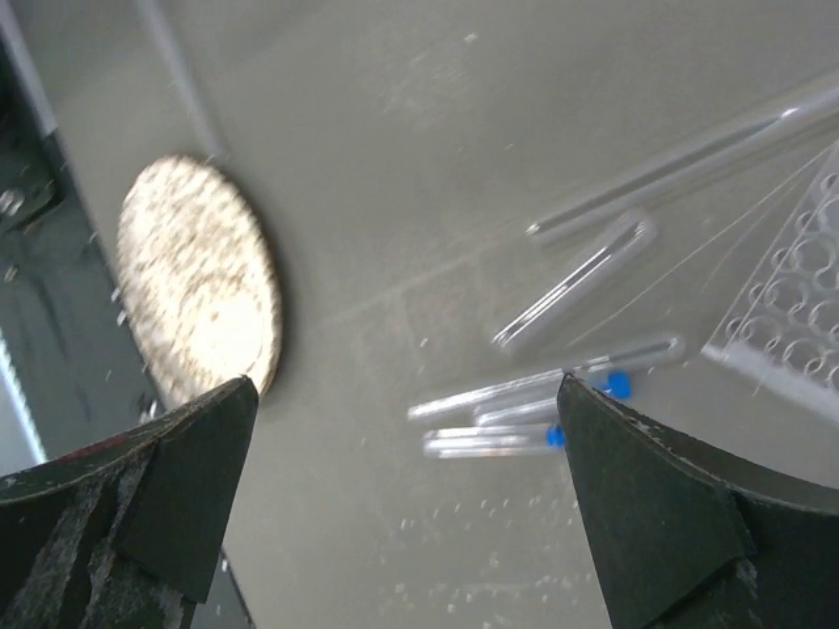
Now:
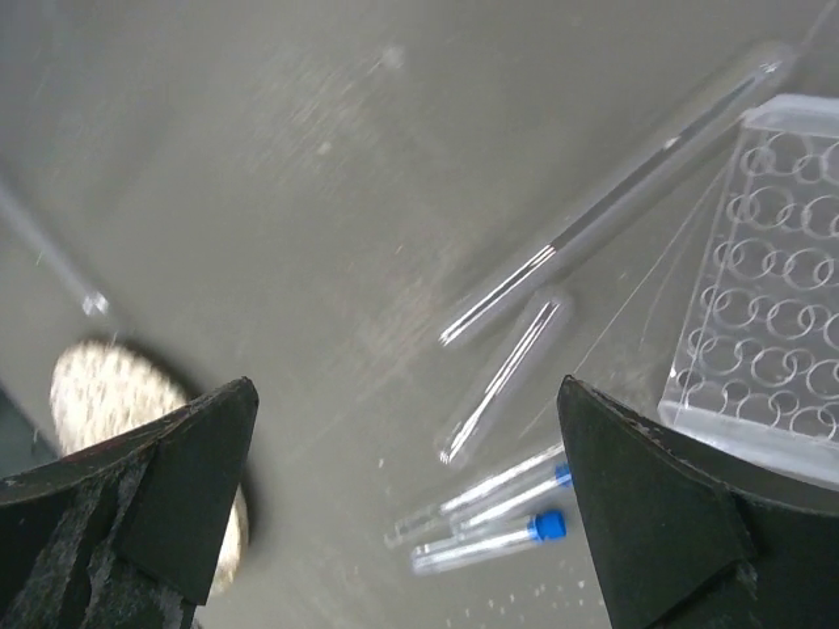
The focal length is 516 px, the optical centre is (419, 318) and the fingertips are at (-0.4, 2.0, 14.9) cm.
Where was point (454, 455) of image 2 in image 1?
[498, 349]
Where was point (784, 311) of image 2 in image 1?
out of view
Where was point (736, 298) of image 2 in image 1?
[806, 262]
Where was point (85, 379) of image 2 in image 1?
[164, 193]
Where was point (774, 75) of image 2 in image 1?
out of view
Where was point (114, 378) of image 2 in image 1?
[193, 199]
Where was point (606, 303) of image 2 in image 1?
[683, 242]
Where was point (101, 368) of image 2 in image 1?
[184, 187]
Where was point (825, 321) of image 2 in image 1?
out of view
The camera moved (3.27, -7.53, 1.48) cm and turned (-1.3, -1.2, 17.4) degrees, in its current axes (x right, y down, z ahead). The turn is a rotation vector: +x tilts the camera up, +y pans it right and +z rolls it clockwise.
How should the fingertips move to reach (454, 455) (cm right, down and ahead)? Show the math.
In image 1: (498, 349)
Lens distortion: small
Corrected for the turn = (498, 349) rotated by (1.3, 1.2, -17.4) degrees = (513, 311)
Shift in y = 311 − 455 = -144 px
Pixels from centre = 311 − 318 = -7 px
Depth = (focal length × move down − pixels from centre × move ahead) ÷ shift = (516 × (-7.53) − (-7) × 1.48) ÷ (-144) = (-3885.48 − (-10.36)) ÷ (-144) = -3875.12 ÷ (-144) = 26.9 cm
Right of the camera = (x − centre x) × depth ÷ focal length = (454 − 419) × 26.9 ÷ 516 = 1.8 cm
Down from the camera = (y − centre y) × depth ÷ focal length = (455 − 318) × 26.9 ÷ 516 = 7.1 cm
Offset = (right, down, depth) − fingertips = (1.8, 7.1, 26.9) − (-0.4, 2.0, 14.9) = (2.2, 5.1, 12.0) cm
If I closed now, would that point be between the fingertips? no
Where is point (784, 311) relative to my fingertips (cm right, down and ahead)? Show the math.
In image 1: out of view, so can't triangulate
Estimated depth ≈ 19.0 cm
Right of the camera ≈ 13.7 cm
Down from the camera ≈ -0.3 cm
Offset = (right, down, depth) − fingertips = (13.7, -0.3, 19.0) − (-0.4, 2.0, 14.9) = (14.1, -2.3, 4.1) cm
If I closed now, would that point be between the fingertips? no
